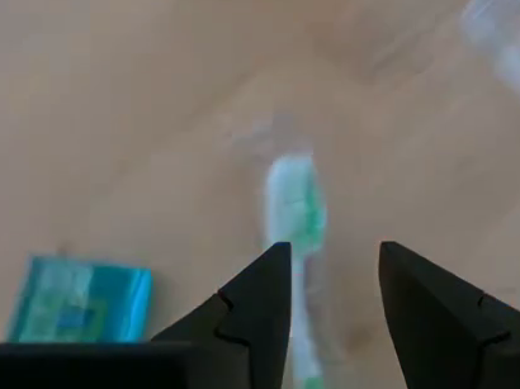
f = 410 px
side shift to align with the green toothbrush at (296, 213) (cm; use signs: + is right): -1.0
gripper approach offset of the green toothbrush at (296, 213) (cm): 1.9
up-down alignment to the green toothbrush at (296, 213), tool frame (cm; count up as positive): +0.4
